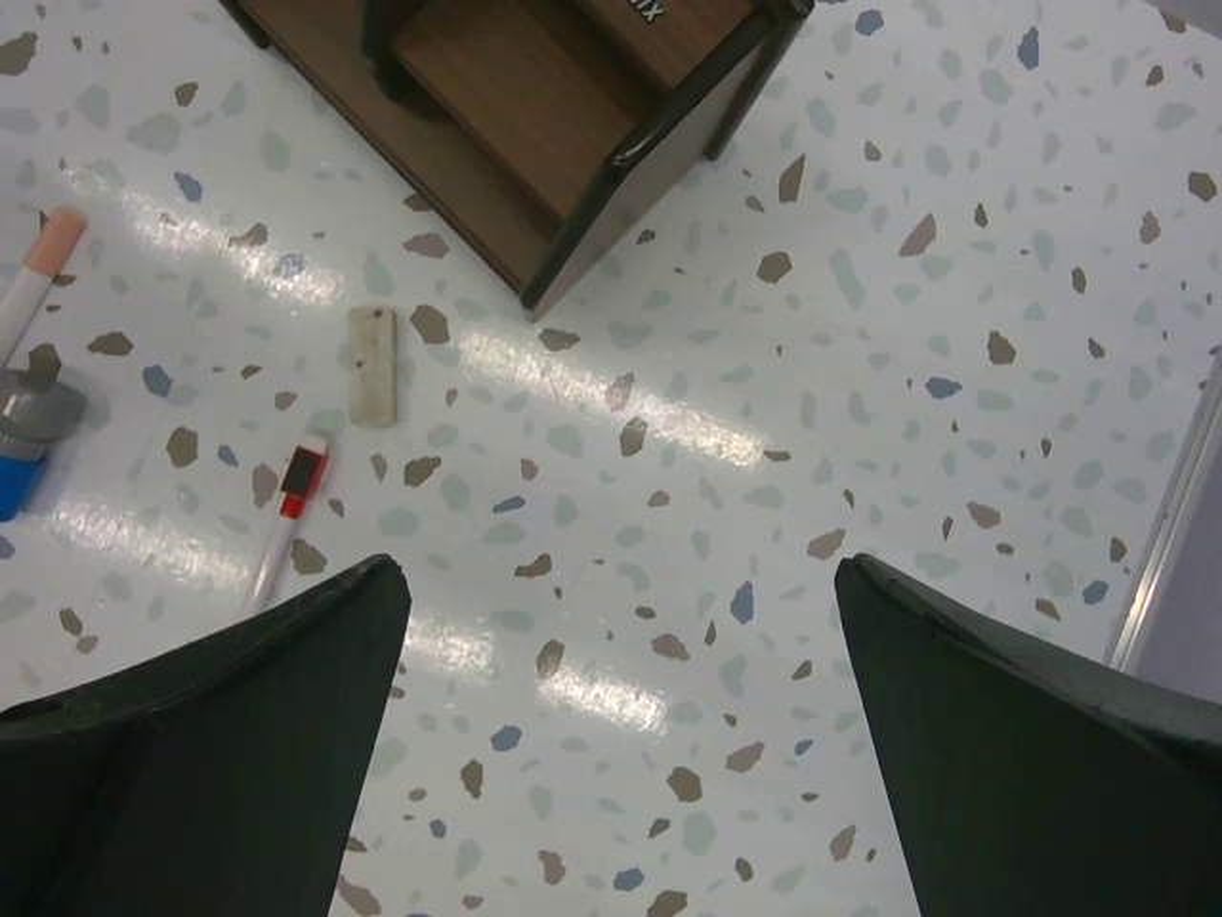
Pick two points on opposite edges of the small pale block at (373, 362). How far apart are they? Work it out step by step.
True size: about 5.7 cm
Edges: (373, 306), (373, 426)
Apparent size = 426 - 306 = 120 px
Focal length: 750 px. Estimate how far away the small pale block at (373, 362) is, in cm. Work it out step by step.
Distance = focal length * true size / apparent size = 750 * 5.7 / 120 = 35.6 cm
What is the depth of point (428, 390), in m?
0.366
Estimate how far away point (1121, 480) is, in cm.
41.4
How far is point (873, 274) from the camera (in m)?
0.390
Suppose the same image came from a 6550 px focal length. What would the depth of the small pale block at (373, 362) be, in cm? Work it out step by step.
Distance = focal length * true size / apparent size = 6550 * 5.7 / 120 = 311.1 cm
